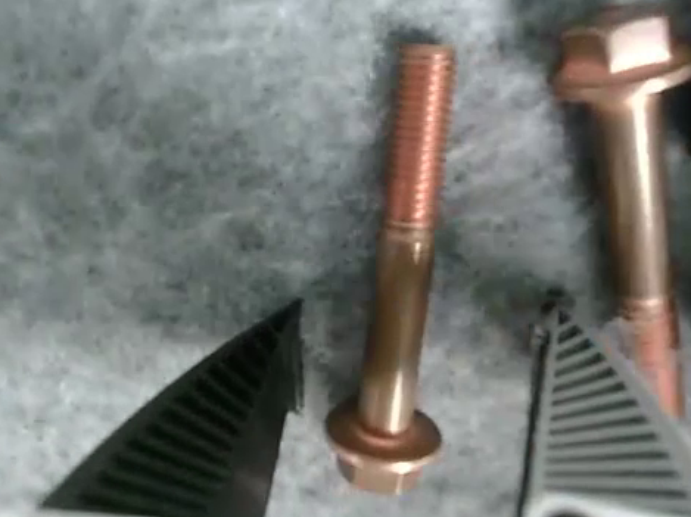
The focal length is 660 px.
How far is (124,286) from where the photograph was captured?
0.382ft

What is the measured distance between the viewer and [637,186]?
3.95 inches

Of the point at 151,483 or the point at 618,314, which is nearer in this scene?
the point at 151,483

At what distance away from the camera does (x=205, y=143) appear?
0.108 m

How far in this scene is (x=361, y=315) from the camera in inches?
4.65

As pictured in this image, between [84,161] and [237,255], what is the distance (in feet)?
0.098

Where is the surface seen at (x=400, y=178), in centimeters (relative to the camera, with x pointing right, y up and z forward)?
(0.9, 1.3, 10.4)

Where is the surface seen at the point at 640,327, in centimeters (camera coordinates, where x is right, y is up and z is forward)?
(4.8, -1.1, 11.0)

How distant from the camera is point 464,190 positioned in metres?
0.111

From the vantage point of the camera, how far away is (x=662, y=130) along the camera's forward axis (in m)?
0.099

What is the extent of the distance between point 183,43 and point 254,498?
0.071 meters

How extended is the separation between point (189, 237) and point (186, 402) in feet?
0.092

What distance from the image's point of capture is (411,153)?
10.2 cm

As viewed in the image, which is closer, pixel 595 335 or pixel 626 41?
pixel 626 41

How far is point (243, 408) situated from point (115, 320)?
1.29 inches

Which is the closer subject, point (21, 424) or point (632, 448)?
point (632, 448)

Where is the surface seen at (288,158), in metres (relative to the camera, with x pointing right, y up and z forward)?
(-0.009, 0.017, 0.109)

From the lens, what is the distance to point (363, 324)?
0.119 m

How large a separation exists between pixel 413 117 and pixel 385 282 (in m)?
0.028

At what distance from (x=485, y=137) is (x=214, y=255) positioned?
0.163 ft

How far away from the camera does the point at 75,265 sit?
0.115 metres
